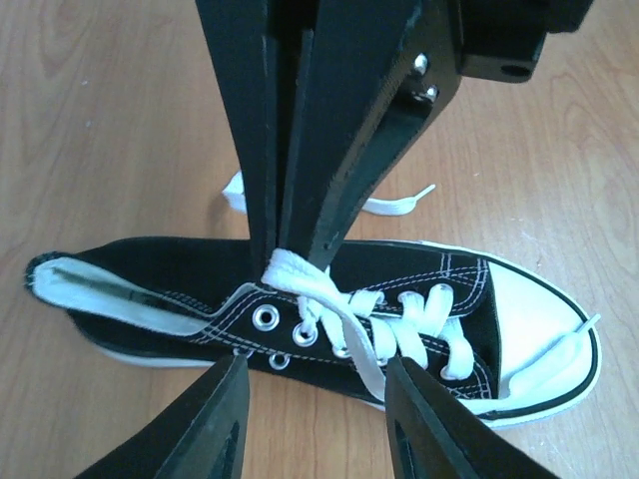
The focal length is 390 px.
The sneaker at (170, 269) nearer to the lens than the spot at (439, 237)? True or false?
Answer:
true
